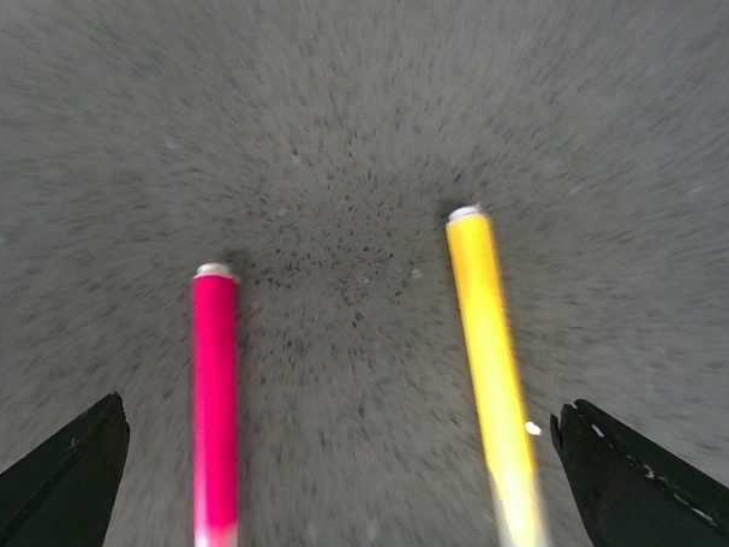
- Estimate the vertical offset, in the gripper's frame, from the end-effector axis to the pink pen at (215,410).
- 6.1 centimetres down.
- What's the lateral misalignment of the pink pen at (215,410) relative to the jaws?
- 3.6 centimetres to the left.
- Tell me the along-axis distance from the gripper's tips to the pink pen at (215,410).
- 6.5 centimetres.
